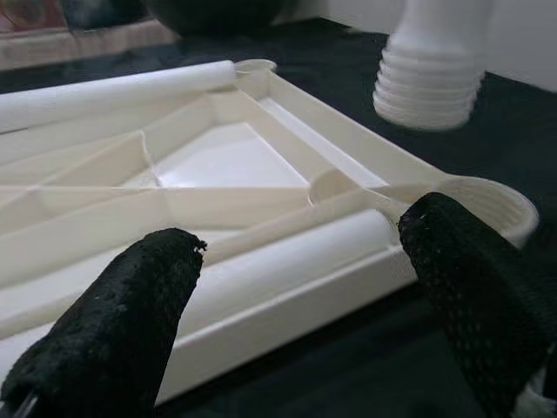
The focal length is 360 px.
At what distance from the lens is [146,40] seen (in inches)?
37.35

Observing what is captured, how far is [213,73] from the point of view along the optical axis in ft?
1.176

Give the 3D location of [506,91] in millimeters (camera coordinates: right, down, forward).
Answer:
(236, -122, 364)

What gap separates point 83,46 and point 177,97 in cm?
75.2

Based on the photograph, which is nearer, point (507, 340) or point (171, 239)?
point (507, 340)

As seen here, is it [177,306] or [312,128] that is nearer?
[177,306]

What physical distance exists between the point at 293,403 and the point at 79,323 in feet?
0.357

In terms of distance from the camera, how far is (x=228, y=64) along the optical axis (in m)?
0.364

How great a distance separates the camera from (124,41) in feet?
3.066

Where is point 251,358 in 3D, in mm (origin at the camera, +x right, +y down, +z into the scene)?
(-12, 66, 157)

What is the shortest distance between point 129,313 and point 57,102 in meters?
0.338

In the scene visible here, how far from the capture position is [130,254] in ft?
0.251

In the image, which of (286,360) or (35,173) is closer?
(286,360)

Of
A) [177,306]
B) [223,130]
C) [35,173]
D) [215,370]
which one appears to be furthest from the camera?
[223,130]

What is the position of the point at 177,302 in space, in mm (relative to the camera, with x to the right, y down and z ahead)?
(-24, 22, 84)

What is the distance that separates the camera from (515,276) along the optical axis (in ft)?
0.206

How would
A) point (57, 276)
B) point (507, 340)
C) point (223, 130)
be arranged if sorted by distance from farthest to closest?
point (223, 130) → point (57, 276) → point (507, 340)

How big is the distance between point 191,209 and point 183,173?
6.3 cm

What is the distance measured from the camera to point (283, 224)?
17.7 centimetres

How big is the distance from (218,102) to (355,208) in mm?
225

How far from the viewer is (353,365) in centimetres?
15.1

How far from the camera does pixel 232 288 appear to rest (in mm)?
145
